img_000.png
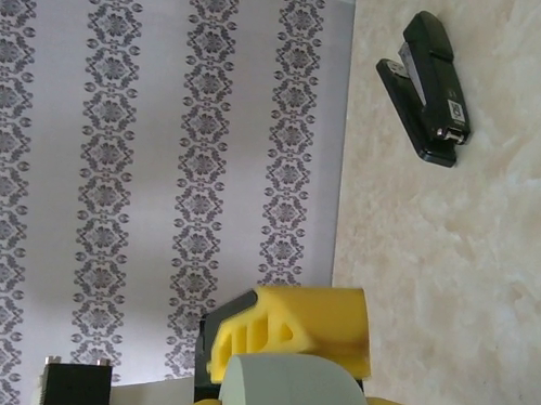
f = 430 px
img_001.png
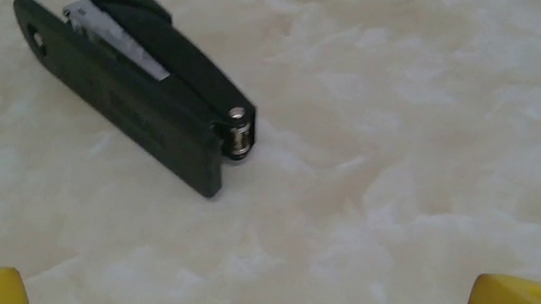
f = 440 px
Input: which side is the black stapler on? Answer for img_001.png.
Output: left
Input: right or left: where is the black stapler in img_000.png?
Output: right
